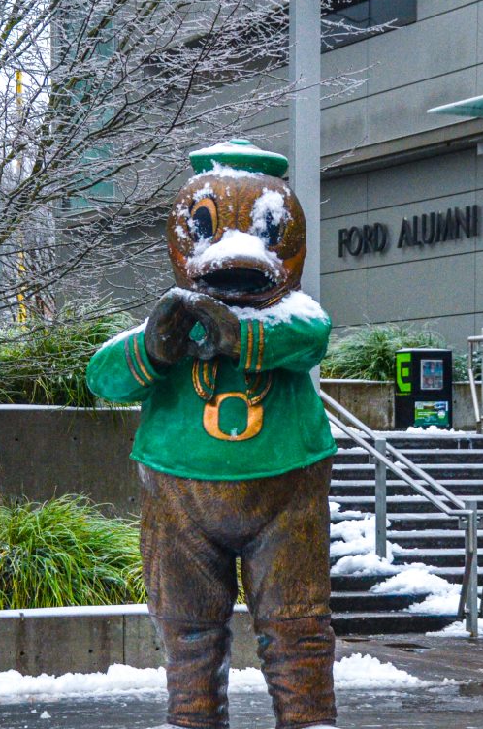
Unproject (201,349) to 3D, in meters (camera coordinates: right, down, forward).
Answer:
(-0.14, -0.05, 5.19)

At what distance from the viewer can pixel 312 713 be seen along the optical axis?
17.2 feet

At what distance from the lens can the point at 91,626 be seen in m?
8.82

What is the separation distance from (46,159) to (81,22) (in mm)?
1197

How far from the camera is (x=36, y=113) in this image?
30.9 ft

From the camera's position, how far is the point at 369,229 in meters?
26.4

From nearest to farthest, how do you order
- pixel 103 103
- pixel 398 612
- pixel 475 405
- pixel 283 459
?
pixel 283 459, pixel 103 103, pixel 398 612, pixel 475 405

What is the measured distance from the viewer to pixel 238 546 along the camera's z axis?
5243 millimetres

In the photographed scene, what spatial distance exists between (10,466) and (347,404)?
709 centimetres

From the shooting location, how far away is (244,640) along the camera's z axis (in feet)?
30.4

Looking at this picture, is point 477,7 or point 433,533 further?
point 477,7

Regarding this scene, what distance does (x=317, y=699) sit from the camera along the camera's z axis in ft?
17.2

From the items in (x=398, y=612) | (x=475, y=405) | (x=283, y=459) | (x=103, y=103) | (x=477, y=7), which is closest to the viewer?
(x=283, y=459)

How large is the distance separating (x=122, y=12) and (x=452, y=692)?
5.03 m

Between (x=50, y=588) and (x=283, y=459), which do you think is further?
(x=50, y=588)

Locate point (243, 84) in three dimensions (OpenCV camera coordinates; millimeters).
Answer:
(37, -4415, 23538)

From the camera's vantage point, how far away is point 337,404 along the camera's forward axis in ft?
47.8

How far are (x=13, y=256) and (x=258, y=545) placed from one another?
5.76 meters

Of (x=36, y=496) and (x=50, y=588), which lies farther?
(x=36, y=496)

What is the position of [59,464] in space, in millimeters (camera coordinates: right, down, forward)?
(-1471, 811, 11901)

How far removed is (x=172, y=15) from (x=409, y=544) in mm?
5955

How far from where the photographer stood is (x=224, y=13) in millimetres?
10487

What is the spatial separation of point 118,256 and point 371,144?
15.7 metres
